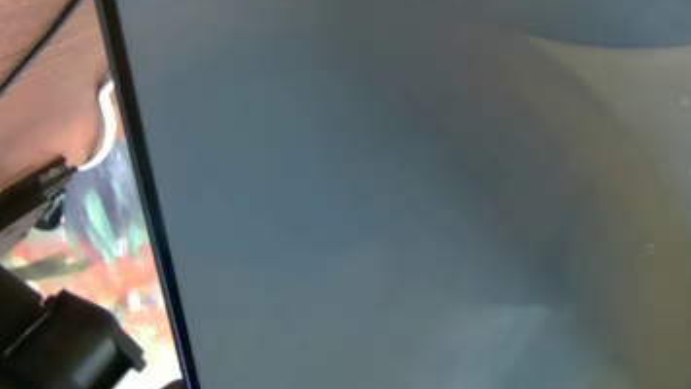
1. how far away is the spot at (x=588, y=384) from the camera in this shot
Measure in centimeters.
Somewhere near 7.8 cm.
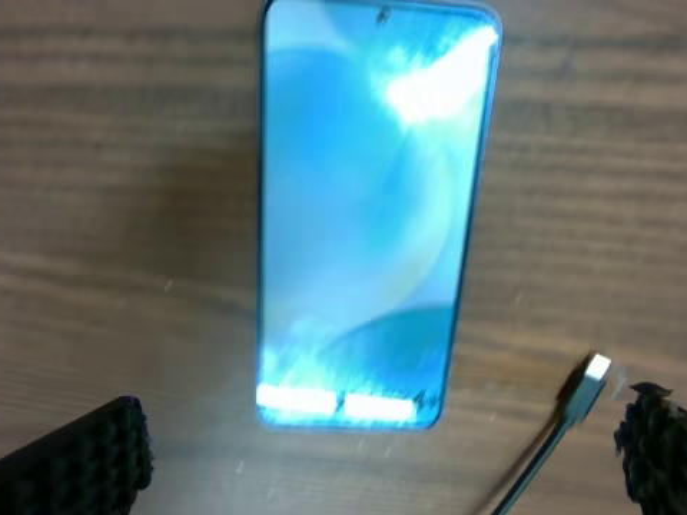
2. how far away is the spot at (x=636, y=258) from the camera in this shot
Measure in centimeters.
Somewhere near 17.8 cm.
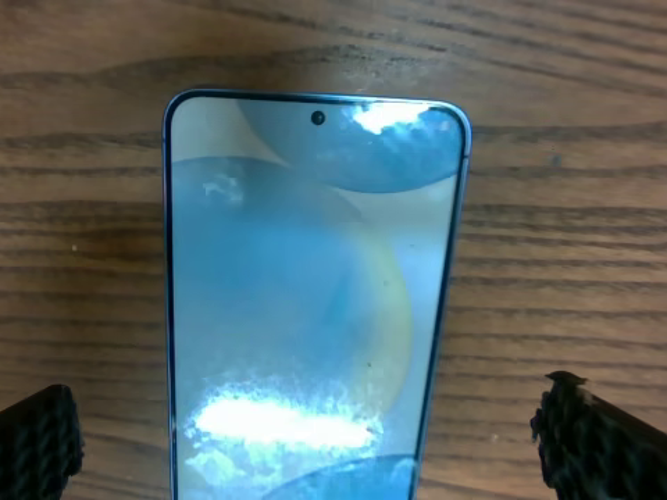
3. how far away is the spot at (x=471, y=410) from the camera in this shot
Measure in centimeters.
Somewhere near 14.5 cm.
